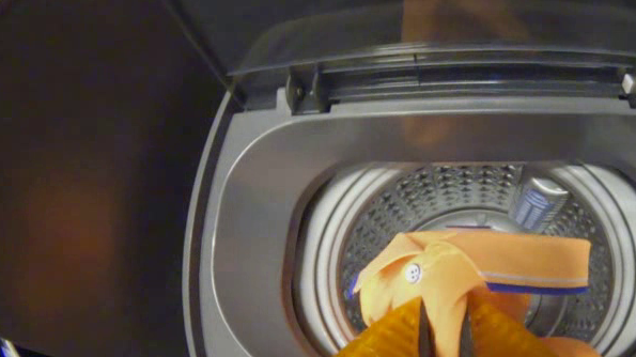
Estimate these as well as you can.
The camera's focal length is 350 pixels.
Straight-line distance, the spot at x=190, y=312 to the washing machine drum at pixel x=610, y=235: 30.4 cm.
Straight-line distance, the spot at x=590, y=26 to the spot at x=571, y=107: 5.9 cm.
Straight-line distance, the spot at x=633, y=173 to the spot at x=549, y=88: 10.7 cm.
